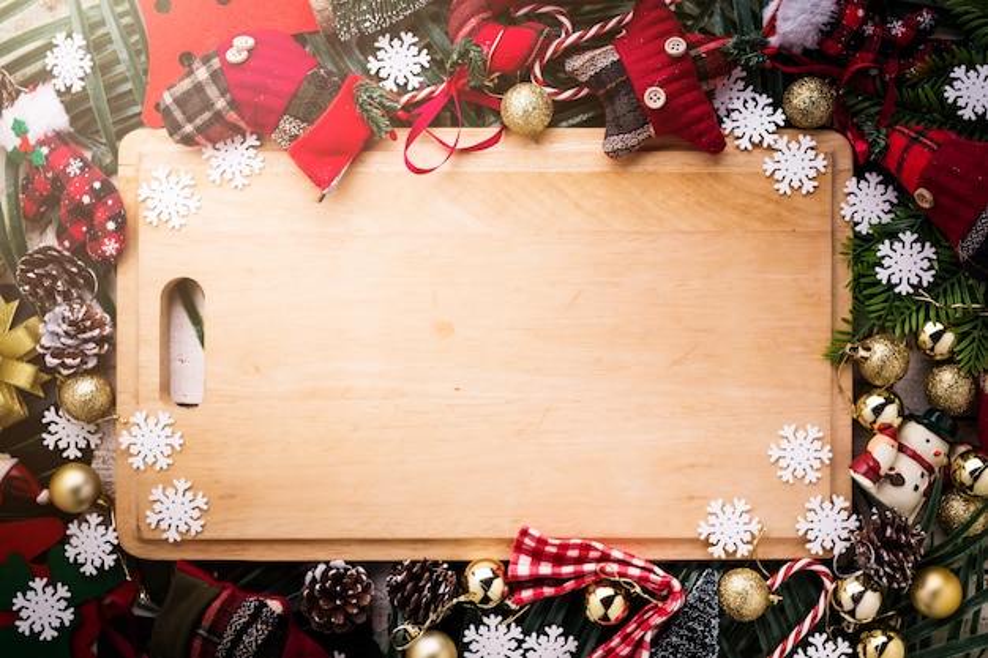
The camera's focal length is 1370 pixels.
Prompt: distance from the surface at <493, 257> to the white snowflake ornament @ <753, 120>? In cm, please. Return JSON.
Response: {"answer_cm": 17.6}

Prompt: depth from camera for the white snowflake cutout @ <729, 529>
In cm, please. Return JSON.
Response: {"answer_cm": 81.7}

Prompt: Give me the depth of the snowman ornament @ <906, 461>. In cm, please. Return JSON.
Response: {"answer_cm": 80.9}

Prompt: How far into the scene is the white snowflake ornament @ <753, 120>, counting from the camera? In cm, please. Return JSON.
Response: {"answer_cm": 81.6}

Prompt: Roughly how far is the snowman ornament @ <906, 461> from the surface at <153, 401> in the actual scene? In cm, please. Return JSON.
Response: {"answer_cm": 45.1}

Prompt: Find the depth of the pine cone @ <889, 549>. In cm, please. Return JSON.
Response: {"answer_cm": 79.1}

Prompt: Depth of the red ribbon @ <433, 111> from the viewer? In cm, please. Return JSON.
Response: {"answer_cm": 80.4}

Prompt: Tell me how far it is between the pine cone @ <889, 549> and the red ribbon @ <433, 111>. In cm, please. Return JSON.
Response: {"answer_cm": 36.9}

